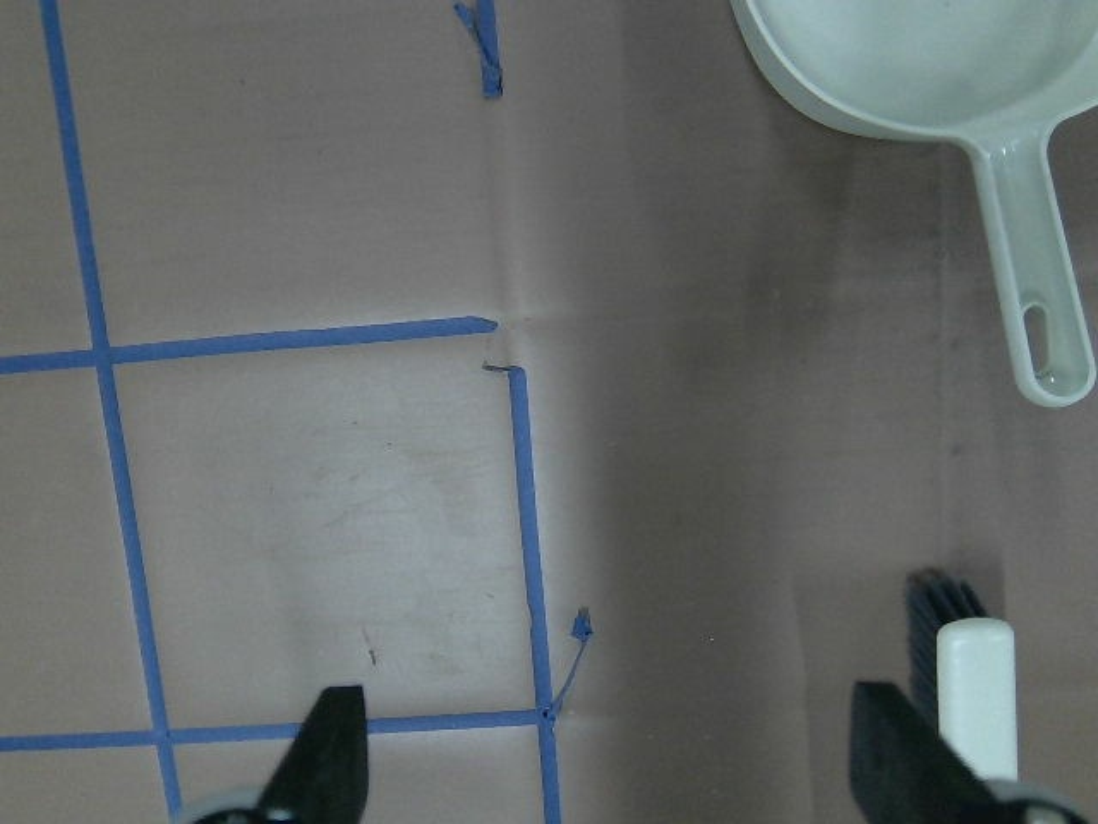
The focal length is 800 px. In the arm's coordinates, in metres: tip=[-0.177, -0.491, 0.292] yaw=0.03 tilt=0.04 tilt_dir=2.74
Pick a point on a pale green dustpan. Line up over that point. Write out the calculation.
Pale green dustpan: pixel (982, 76)
Going straight down, the gripper lands at: (597, 463)
Error right in the picture ≈ 0.208 m
Error up in the picture ≈ 0.207 m
Picture right, in the arm's axes = (cos(yaw), sin(yaw)) = (cos(0.03), sin(0.03)) = (1.000, 0.030)
Picture up, in the arm's axes = (-sin(yaw), cos(yaw)) = (-0.030, 1.000)
Move = error right * picture right + error up * picture up = 0.208 * (1.000, 0.030) + 0.207 * (-0.030, 1.000) = (0.202, 0.213) m
Goal = tip + move = (-0.177, -0.491) + (0.202, 0.213) = (0.025, -0.278) m
Length of the move = sqrt(0.202^2 + 0.213^2) = 0.294 m
Lined up to begin with (within 0.02 m)? 0.294 >= 0.02, so no
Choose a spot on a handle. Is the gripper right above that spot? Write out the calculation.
Handle: pixel (1035, 278)
Going straight down, the gripper lands at: (597, 463)
Error right in the picture ≈ 0.201 m
Error up in the picture ≈ 0.095 m
Picture right, in the arm's axes = (cos(yaw), sin(yaw)) = (cos(0.03), sin(0.03)) = (1.000, 0.030)
Picture up, in the arm's axes = (-sin(yaw), cos(yaw)) = (-0.030, 1.000)
Move = error right * picture right + error up * picture up = 0.201 * (1.000, 0.030) + 0.095 * (-0.030, 1.000) = (0.198, 0.101) m
Goal = tip + move = (-0.177, -0.491) + (0.198, 0.101) = (0.021, -0.390) m
Length of the move = sqrt(0.198^2 + 0.101^2) = 0.222 m
Lined up (within 0.02 m)? 0.222 >= 0.02, so no
